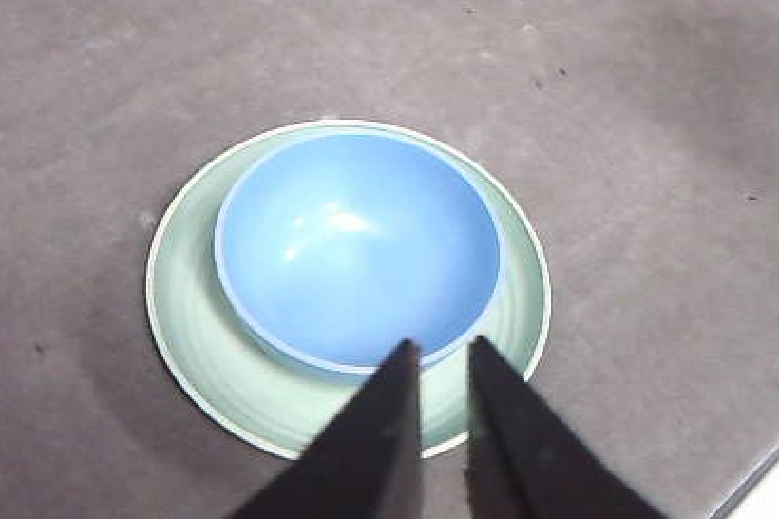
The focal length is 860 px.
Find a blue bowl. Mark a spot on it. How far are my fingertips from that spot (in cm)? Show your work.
Where the fingertips would meet: pixel (452, 364), depth ≈ 12.3 cm
Blue bowl: pixel (358, 246), depth ≈ 46.5 cm
Ahead = object depth − fingertip depth = 46.5 − 12.3 = 34.2 cm
Right of the fingertips ≈ -4.8 cm
Down from the fingertips ≈ 1.9 cm
Distance = √(ahead² + right² + down²) = √(34.2² + (-4.8)² + 1.9²) = 34.6 cm
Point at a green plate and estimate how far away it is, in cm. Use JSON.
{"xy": [272, 402], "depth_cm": 40.2}
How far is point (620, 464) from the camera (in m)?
0.42
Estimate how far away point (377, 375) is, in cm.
11.0
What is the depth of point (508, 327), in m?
0.45
